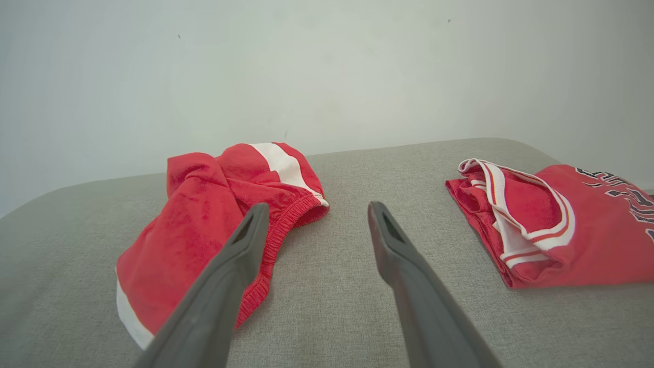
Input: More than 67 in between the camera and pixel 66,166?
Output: no
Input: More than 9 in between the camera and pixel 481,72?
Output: yes
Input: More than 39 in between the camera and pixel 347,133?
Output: no
